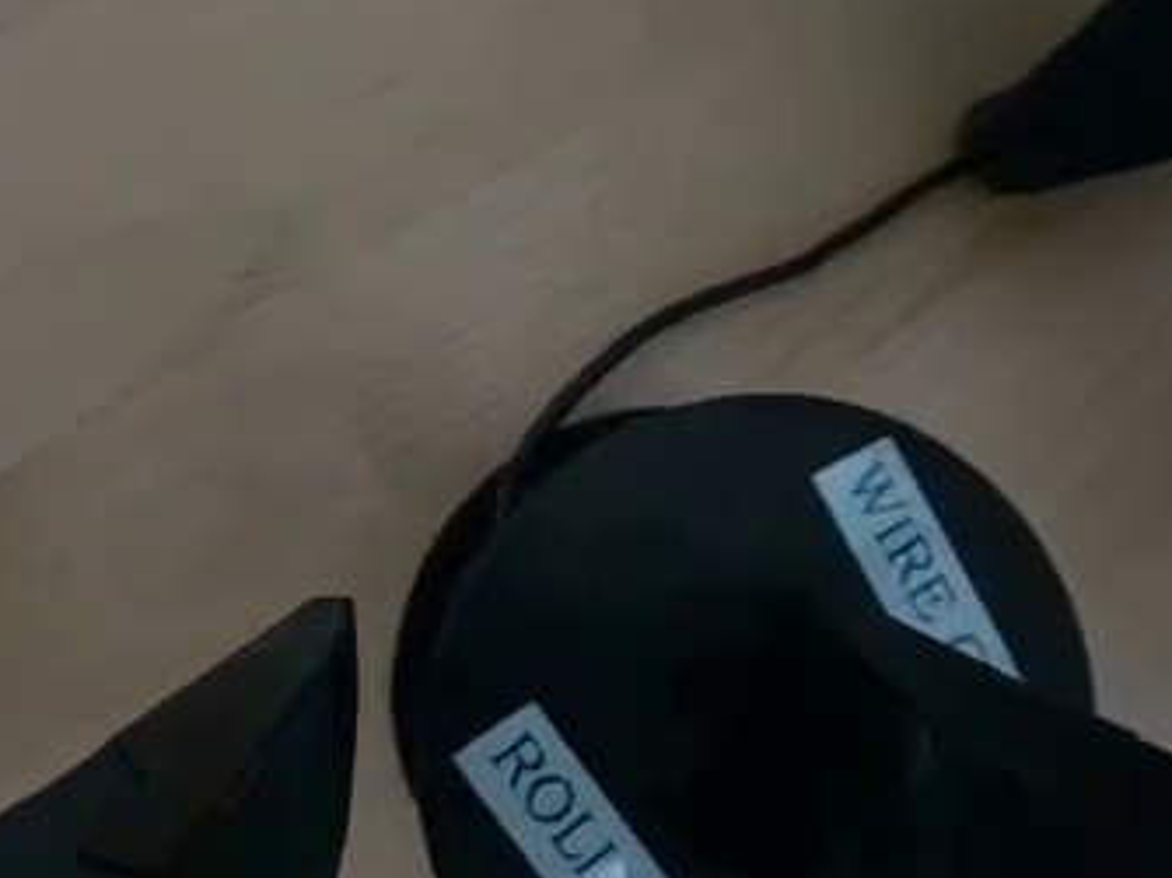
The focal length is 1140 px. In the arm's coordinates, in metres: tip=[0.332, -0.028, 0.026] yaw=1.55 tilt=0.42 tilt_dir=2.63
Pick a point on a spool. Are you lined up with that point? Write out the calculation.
Spool: pixel (750, 743)
Going straight down, the gripper lands at: (580, 656)
Offset right in the picture: about 0.015 m
Offset up in the picture: about -0.008 m
Picture right, in the arm's axes = (cos(yaw), sin(yaw)) = (cos(1.55), sin(1.55)) = (0.021, 1.000)
Picture up, in the arm's axes = (-sin(yaw), cos(yaw)) = (-1.000, 0.021)
Move = offset right * picture right + offset up * picture up = 0.015 * (0.021, 1.000) + (-0.008) * (-1.000, 0.021) = (0.008, 0.015) m
New position = tip + move = (0.332, -0.028) + (0.008, 0.015) = (0.340, -0.013) m
Length of the move = sqrt(0.008^2 + 0.015^2) = 0.017 m
Lined up (within 0.02 m)? 0.017 < 0.02, so yes
